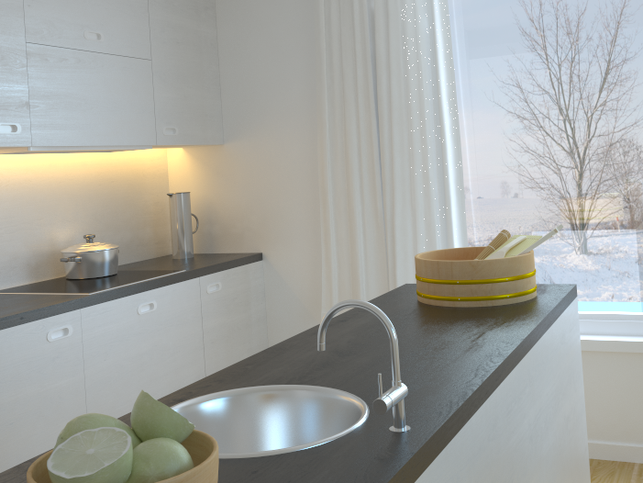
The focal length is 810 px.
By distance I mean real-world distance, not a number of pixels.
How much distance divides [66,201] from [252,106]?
1.10 meters

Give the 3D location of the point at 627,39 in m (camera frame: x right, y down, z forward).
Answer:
(1.38, -0.91, 3.58)

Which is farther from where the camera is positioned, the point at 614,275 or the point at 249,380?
the point at 614,275

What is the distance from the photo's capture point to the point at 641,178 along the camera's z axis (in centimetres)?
363

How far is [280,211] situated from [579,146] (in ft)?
5.16

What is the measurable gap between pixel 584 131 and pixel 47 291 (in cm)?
248

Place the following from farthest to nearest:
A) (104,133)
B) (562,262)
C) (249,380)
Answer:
1. (562,262)
2. (104,133)
3. (249,380)

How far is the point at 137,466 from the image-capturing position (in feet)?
2.91

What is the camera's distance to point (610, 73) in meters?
3.63

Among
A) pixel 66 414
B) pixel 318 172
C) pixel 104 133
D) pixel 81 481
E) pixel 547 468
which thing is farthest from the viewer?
pixel 318 172

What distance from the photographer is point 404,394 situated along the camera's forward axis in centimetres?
139

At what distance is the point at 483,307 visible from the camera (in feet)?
7.97

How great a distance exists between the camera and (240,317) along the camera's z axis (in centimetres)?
423

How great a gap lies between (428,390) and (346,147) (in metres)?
2.57

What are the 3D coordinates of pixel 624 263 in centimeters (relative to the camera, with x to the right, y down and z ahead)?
(138, 10, 371)

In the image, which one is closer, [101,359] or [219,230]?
[101,359]

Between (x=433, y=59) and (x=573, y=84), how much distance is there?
66cm

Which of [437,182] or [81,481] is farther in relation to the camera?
[437,182]

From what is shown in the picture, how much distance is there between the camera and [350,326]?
2.28 metres

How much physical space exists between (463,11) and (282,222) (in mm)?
1447

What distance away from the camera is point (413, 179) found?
12.8ft

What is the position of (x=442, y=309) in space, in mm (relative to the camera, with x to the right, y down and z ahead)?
(357, 199, 2431)

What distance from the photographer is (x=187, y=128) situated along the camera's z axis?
4.16 metres
